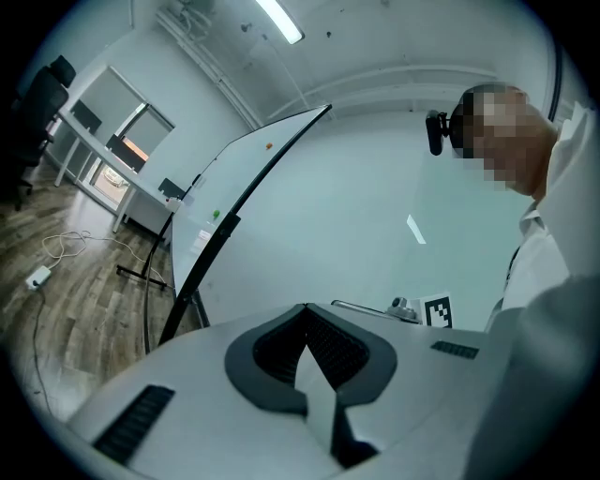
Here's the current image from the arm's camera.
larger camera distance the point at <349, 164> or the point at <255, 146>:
point at <349, 164>
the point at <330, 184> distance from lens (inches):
48.5
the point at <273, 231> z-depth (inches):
51.0
